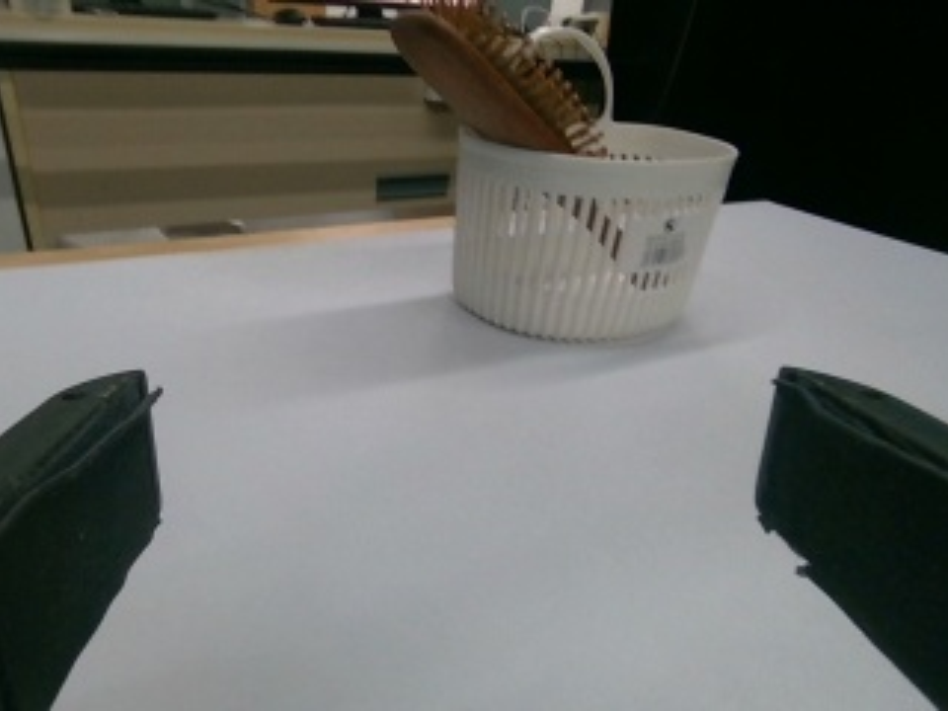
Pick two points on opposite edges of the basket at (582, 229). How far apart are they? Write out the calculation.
True size ≈ 14.2 cm
Edges: (460, 163), (703, 247)
Size in pixels = √((703 − 460)² + (247 − 163)²) = 257 px
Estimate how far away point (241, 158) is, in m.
1.464
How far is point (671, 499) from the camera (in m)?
0.245
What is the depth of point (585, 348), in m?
0.357
